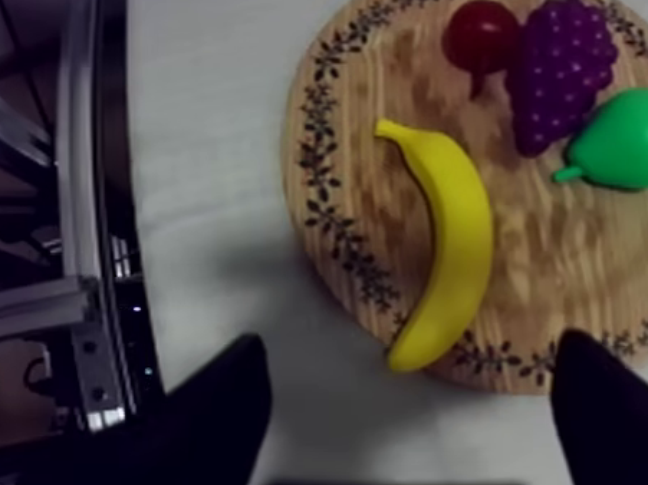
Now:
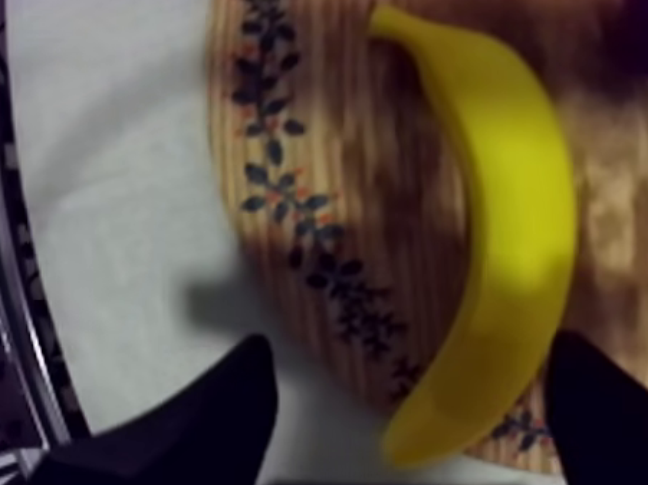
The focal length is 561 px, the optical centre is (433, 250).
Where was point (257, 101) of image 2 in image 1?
[313, 167]
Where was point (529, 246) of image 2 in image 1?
[468, 227]
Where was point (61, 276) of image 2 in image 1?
[165, 273]
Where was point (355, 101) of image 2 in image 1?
[367, 170]
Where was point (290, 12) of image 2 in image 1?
[331, 121]
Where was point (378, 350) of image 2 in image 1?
[384, 307]
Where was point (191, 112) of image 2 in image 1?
[269, 174]
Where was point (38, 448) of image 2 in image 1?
[116, 409]
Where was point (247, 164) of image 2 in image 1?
[308, 200]
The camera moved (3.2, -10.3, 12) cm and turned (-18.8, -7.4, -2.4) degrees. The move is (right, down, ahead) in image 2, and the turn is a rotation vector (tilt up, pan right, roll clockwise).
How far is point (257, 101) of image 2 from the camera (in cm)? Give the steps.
Match in image 1: (313, 167)
Lens distortion: too large to triangulate
Estimated depth: about 17.1 cm
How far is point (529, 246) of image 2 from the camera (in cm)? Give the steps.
Match in image 1: (468, 227)
Lens distortion: small
Corrected for the turn = (468, 227) rotated by (18.8, 7.4, 2.4) degrees = (553, 34)
Parallax in y = 34 - 246 = -212 px
Pixels from centre = 34 - 250 = -216 px
Depth = (focal length * move down - pixels from centre * move ahead) / parallax = (561 * (-10.3) - (-216) * 12) / (-212) = (-5778.3 - (-2592)) / (-212) = -3186.3 / (-212) = 15.0 cm
